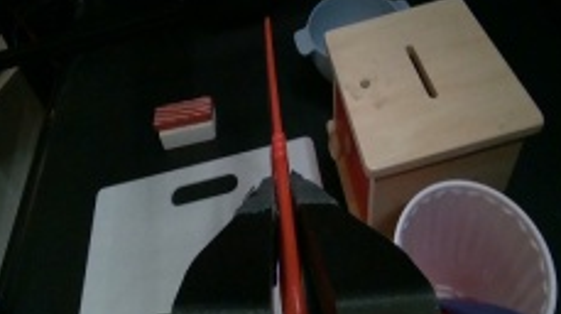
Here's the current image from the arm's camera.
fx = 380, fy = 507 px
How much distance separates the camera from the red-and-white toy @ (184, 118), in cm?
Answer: 48.2cm
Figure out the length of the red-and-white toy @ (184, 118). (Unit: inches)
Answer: 2.9in
